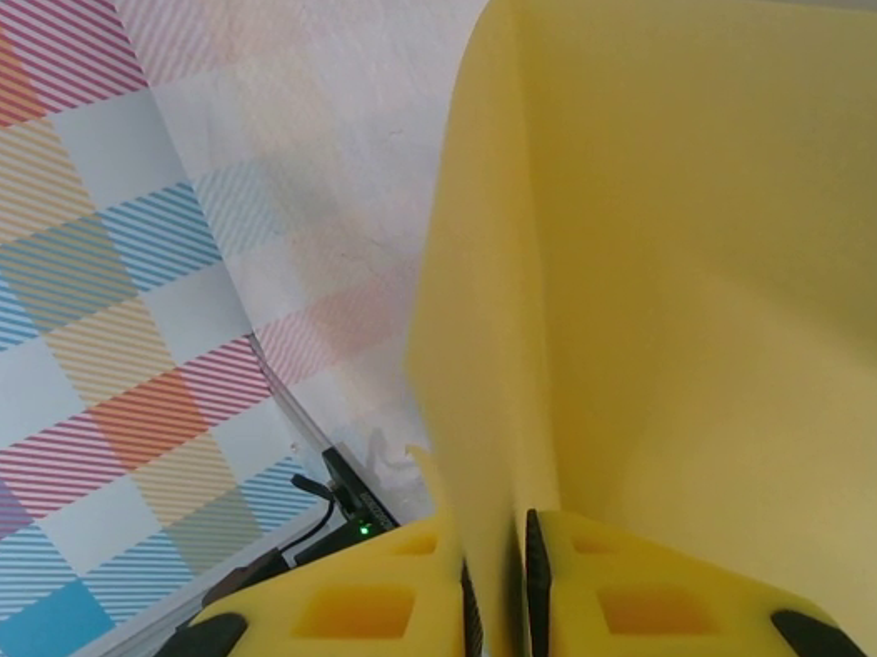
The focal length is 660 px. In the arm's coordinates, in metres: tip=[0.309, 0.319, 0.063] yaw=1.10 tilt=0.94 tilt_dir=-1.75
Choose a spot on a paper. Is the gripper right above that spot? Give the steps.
Paper: at (736, 310)
Going straight down, the gripper lands at: (719, 387)
Error right in the image ≈ -0.001 m
Error up in the image ≈ 0.017 m
Image right, in the arm's axes = (cos(yaw), sin(yaw)) = (cos(1.10), sin(1.10)) = (0.454, 0.891)
Image up, in the arm's axes = (-sin(yaw), cos(yaw)) = (-0.891, 0.454)
Move = error right · image right + error up · image up = -0.001 · (0.454, 0.891) + 0.017 · (-0.891, 0.454) = (-0.016, 0.007) m
New position = tip + move = (0.309, 0.319) + (-0.016, 0.007) = (0.293, 0.326) m
Distance to move = √((-0.016)² + 0.007²) = 0.017 m
Lined up (within 0.02 m)? 0.017 < 0.02, so yes
